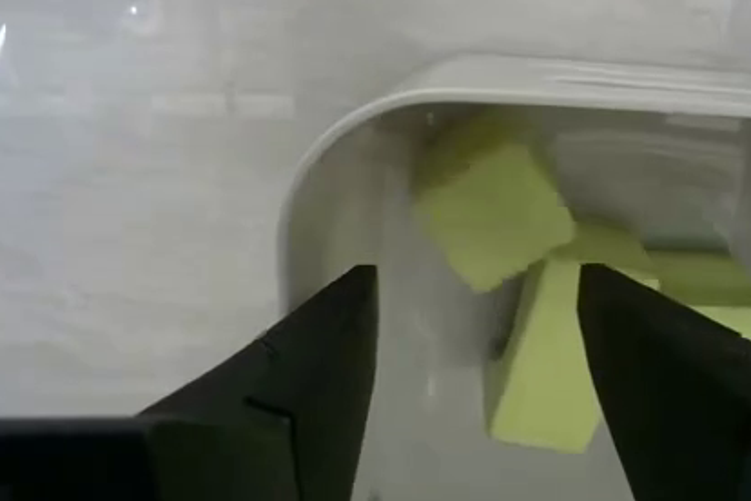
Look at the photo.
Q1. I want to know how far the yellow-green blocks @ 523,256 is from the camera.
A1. 14 cm.

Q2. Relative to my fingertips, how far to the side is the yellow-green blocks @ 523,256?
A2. 1 cm right.

